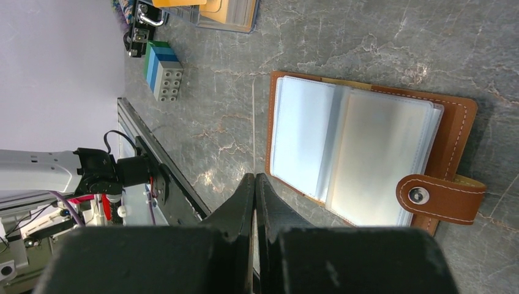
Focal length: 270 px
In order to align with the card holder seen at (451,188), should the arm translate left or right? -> The card holder seen at (451,188)? right.
